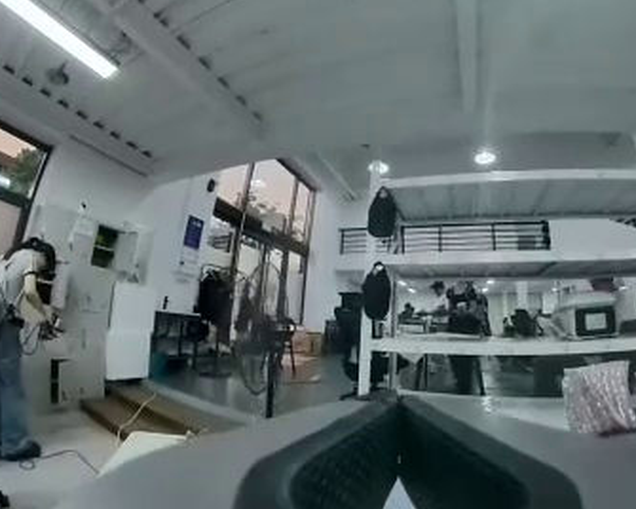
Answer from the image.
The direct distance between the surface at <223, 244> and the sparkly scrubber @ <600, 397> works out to 496.4 centimetres.
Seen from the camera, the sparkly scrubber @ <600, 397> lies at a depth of 10.3 centimetres.
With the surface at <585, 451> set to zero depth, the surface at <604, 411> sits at 5.6 centimetres.
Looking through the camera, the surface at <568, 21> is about 100.5 centimetres away.
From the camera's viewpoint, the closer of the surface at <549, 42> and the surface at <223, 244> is the surface at <549, 42>.
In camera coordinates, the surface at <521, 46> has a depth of 130.9 centimetres.
